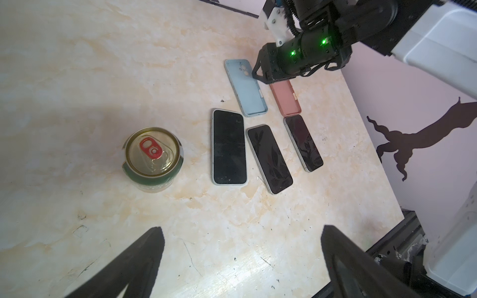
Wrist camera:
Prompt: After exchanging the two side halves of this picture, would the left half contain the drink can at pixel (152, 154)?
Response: No

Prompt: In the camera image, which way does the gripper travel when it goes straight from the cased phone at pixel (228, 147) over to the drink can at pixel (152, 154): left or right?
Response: Left

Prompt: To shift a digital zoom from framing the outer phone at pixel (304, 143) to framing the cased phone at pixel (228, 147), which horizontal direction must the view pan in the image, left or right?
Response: Left

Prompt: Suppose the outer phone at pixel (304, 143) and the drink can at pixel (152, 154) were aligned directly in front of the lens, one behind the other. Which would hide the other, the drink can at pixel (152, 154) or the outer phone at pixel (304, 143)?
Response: The drink can

